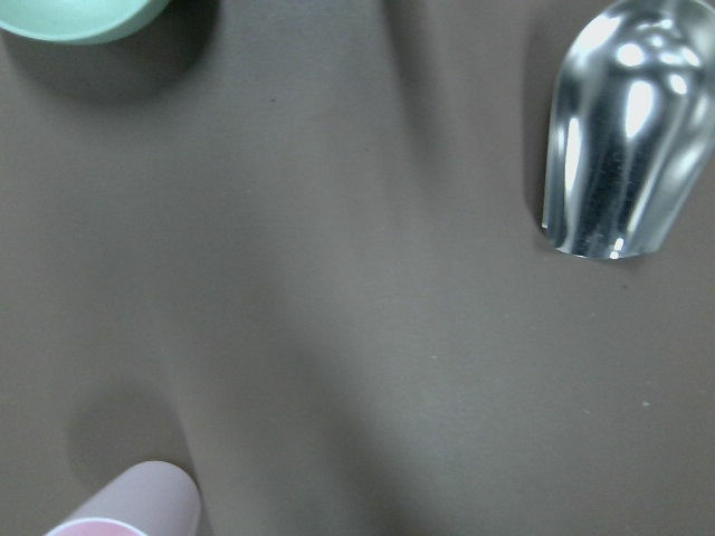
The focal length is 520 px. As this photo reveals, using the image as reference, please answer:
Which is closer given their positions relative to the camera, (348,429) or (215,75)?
(215,75)

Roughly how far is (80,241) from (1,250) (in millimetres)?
51

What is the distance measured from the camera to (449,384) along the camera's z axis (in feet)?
1.114

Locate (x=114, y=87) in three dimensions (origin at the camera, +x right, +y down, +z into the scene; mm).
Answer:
(-149, -109, 315)

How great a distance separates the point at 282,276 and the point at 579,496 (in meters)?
0.249

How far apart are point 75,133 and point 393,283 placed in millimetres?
218

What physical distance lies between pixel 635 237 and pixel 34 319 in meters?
0.378

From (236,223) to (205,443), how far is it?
0.147m

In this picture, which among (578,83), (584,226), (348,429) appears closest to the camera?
(578,83)

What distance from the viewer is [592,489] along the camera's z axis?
0.349 meters

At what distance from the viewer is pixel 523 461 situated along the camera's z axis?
346 mm

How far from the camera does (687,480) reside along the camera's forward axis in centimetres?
34.9

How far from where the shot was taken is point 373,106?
31.9cm

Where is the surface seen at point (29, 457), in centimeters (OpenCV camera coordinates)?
(-21.8, 12.7, 34.1)

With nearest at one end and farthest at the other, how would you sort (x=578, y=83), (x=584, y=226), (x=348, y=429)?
(x=578, y=83), (x=584, y=226), (x=348, y=429)

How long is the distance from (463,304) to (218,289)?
0.157 meters

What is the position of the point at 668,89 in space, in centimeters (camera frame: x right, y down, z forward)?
(17.3, -9.8, 28.7)

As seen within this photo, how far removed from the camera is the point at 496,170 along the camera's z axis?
32.4 cm

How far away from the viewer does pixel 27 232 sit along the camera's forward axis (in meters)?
0.324

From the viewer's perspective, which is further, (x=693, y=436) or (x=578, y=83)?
(x=693, y=436)

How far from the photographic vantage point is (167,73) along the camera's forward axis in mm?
315

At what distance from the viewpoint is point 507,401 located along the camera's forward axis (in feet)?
1.120

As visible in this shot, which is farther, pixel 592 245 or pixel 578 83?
pixel 592 245
